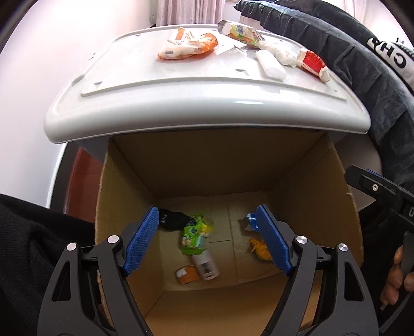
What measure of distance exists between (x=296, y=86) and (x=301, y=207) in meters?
0.256

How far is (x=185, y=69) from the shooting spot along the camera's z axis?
0.652ft

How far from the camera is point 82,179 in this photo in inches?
22.03

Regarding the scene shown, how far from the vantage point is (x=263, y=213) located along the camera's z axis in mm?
100

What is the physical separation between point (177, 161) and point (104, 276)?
0.223 meters

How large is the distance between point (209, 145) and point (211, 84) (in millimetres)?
88

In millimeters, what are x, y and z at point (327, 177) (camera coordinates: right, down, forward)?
(215, 18, 228)

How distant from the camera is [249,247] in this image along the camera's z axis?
0.390 m

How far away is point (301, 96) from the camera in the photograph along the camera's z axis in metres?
0.187

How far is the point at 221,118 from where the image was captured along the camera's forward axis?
15.6cm

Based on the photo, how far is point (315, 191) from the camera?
261 millimetres

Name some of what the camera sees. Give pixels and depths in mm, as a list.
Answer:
- white plastic tabletop (207, 108): 151 mm
- tall cardboard box (196, 165): 279 mm

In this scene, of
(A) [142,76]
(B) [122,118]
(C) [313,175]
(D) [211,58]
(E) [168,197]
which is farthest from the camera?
(E) [168,197]

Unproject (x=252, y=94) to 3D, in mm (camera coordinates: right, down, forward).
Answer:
(51, -85, 165)

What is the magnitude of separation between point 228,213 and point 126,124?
1.203ft

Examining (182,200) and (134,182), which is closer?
(134,182)

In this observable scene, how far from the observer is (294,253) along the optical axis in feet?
0.213

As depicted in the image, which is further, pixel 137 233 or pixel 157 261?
pixel 157 261
